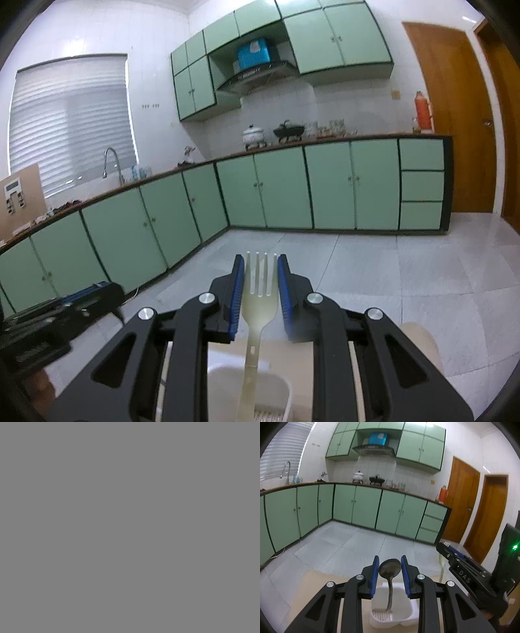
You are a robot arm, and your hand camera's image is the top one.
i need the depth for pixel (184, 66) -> Pixel (184, 66) sits about 1767 millimeters away.
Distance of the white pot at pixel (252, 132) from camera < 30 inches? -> no
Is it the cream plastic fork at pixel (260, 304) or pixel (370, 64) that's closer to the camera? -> That would be the cream plastic fork at pixel (260, 304).
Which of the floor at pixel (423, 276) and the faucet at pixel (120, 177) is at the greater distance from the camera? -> Probably the faucet.
